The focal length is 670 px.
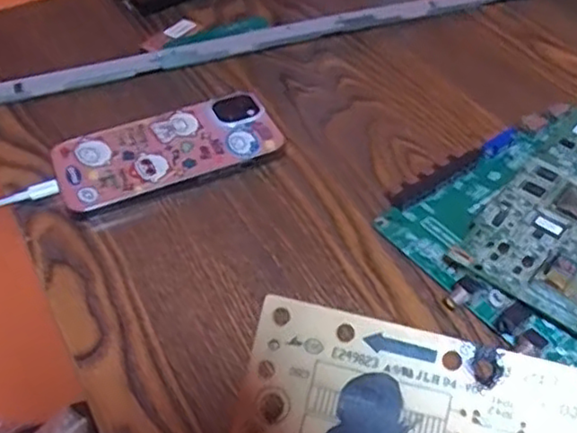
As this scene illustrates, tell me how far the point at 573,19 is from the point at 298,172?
32.7 cm

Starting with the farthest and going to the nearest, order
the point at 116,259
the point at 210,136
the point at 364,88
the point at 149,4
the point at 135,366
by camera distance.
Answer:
the point at 149,4
the point at 364,88
the point at 210,136
the point at 116,259
the point at 135,366

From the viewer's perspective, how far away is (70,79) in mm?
514

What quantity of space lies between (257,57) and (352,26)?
0.082 metres

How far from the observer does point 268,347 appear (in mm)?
153

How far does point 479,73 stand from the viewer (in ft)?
1.662

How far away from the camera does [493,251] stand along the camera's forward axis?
364mm

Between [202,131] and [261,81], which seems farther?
[261,81]

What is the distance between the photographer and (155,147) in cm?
44.6

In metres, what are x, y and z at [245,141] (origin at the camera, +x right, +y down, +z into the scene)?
(-0.028, -0.050, 0.445)

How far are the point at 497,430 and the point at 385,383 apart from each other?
26mm

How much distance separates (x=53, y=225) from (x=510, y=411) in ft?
1.110

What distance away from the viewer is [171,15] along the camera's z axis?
1.895 feet

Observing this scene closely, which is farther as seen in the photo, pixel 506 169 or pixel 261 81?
pixel 261 81

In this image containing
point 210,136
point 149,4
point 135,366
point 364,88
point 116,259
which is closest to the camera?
point 135,366

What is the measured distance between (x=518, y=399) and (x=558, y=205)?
27.1 cm

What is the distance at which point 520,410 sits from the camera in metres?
0.142

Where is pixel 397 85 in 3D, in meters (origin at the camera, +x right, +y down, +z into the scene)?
(0.083, -0.099, 0.502)

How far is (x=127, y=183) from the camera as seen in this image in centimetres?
42.5

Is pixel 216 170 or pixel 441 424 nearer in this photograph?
pixel 441 424

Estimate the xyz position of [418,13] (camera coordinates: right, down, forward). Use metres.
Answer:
(0.108, -0.168, 0.548)

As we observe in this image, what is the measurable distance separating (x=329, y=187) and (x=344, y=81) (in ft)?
0.371

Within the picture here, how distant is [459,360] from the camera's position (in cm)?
14.7
